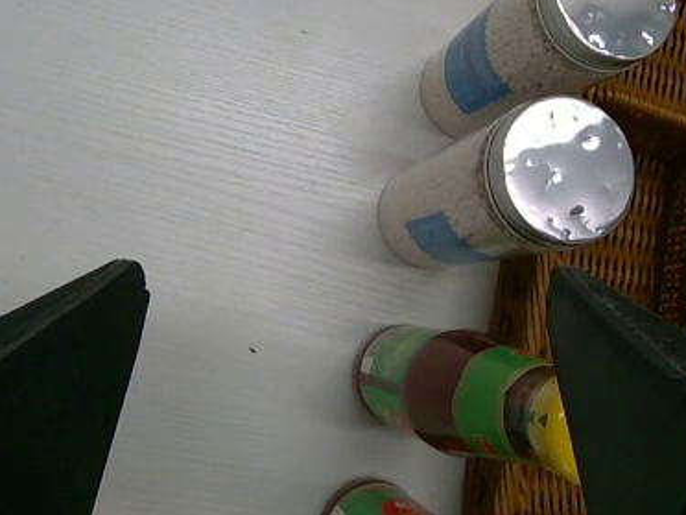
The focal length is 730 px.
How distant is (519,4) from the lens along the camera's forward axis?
0.293m

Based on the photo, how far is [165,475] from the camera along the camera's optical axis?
0.365m

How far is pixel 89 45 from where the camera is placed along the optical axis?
1.206 ft

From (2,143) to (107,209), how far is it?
0.195 ft

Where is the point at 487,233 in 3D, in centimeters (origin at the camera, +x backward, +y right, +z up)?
(-28.6, 5.8, 1.0)

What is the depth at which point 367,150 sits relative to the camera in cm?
40.1

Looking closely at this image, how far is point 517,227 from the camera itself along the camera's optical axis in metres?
0.266

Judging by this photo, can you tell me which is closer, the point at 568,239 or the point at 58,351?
the point at 58,351

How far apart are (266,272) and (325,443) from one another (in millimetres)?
94

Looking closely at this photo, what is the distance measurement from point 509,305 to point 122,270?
0.916ft

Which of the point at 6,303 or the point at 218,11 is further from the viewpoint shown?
the point at 218,11

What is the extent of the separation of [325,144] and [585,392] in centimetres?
28.9

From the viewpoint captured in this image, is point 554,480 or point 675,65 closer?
point 554,480

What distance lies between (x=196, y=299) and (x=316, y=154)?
100 mm

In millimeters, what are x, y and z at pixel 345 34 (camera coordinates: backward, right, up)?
(-402, 2, 126)

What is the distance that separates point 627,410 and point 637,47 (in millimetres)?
214

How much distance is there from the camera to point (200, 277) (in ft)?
1.230

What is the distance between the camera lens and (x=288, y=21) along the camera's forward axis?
394mm

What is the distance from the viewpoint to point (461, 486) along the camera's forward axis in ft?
1.317

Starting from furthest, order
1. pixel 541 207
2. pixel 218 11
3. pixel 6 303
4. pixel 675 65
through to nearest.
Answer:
pixel 675 65 → pixel 218 11 → pixel 6 303 → pixel 541 207

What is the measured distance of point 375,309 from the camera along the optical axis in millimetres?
396

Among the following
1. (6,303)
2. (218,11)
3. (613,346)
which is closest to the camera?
(613,346)

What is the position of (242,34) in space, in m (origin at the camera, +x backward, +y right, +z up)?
(-0.387, -0.055, 0.121)
